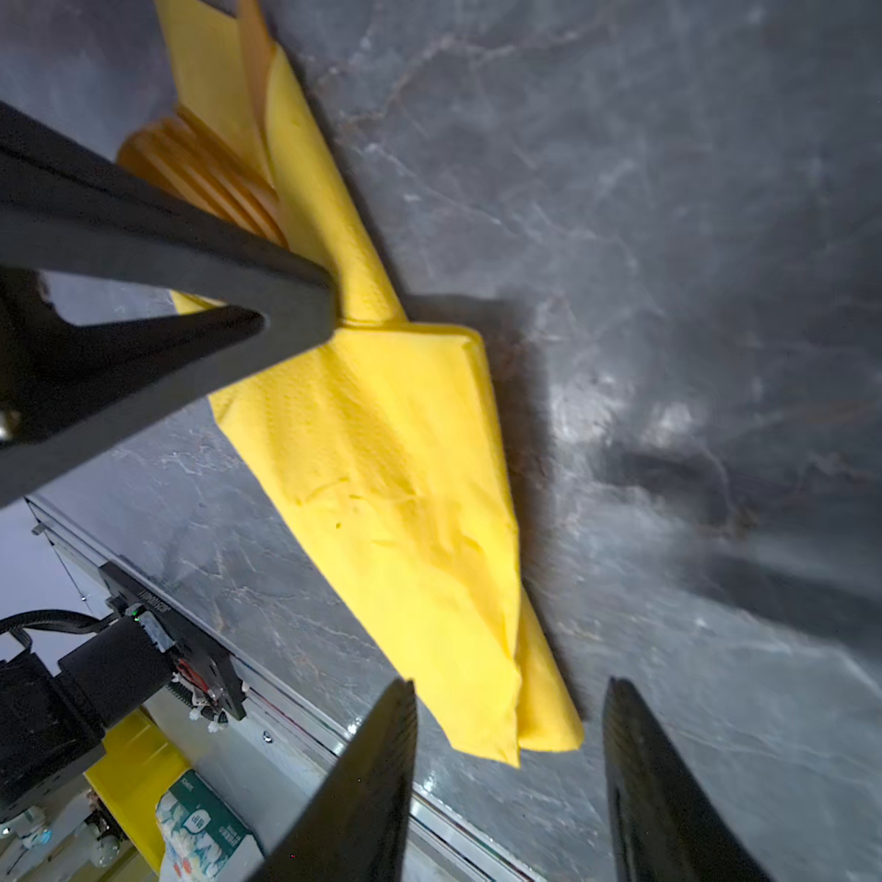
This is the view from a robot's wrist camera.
Operator: I'm teleoperating. How do I nudge the gripper in its own frame to get to the dimpled yellow paper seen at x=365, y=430?
Robot: Left: 3.5 cm / up: 2.8 cm / forward: 5.3 cm.
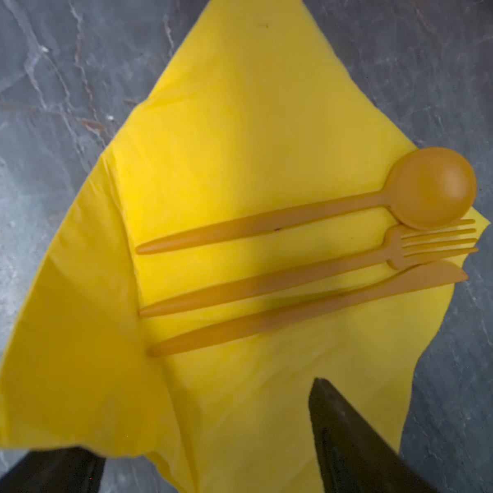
Operator: I'm teleoperating. How do I nudge the gripper in its own frame to get to the spoon seen at x=429, y=189?
Robot: Right: 11.8 cm / up: 4.3 cm / forward: 7.9 cm.
